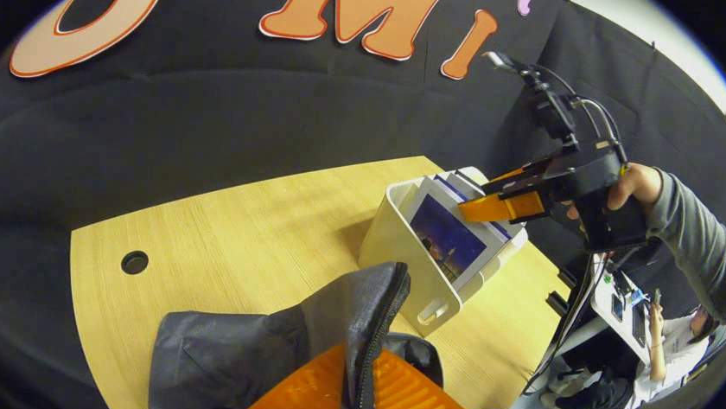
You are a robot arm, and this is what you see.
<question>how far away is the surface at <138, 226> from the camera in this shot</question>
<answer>approx. 46.0cm</answer>
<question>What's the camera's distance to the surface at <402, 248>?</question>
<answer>approx. 46.1cm</answer>
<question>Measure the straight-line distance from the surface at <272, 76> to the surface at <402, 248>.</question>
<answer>approx. 44.4cm</answer>
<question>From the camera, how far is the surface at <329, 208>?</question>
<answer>approx. 68.9cm</answer>
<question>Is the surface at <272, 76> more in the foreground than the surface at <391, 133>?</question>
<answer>yes</answer>
